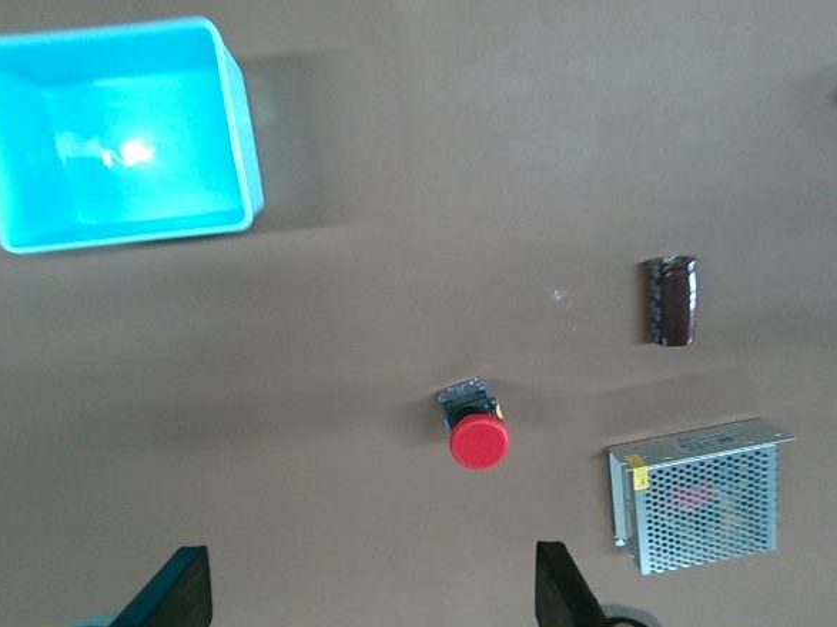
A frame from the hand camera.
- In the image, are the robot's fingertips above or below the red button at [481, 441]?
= below
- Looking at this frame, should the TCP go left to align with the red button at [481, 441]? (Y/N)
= N
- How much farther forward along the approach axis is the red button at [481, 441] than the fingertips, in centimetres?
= 19.0
